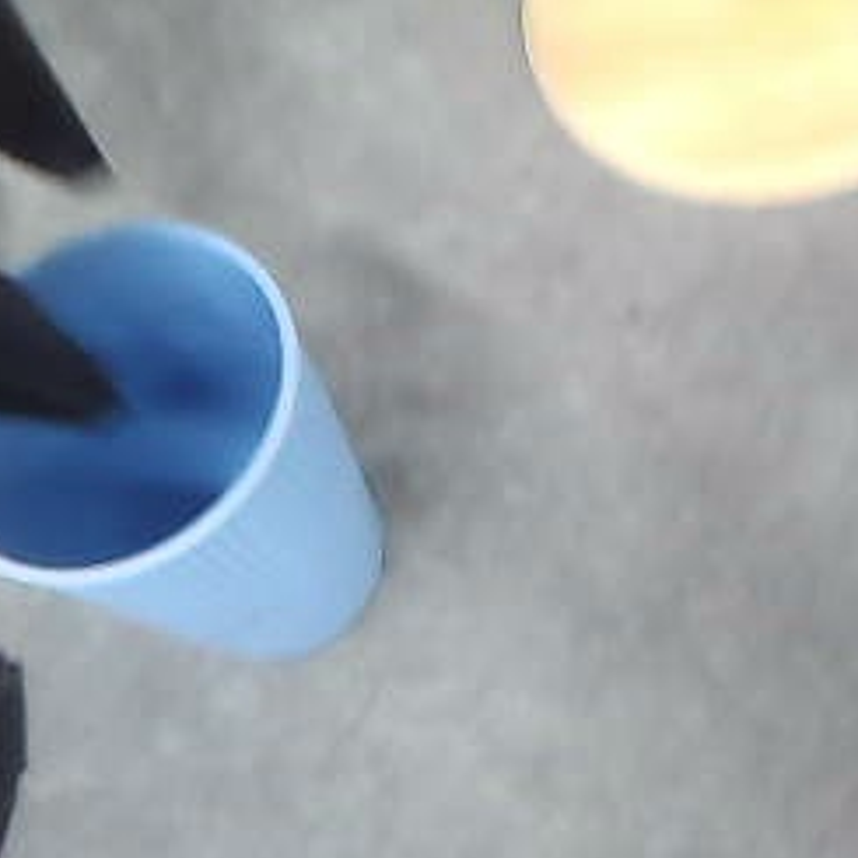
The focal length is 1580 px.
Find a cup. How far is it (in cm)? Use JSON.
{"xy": [218, 446], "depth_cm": 40.9}
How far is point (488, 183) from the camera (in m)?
0.470
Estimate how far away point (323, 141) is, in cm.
48.8
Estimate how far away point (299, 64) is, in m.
0.504
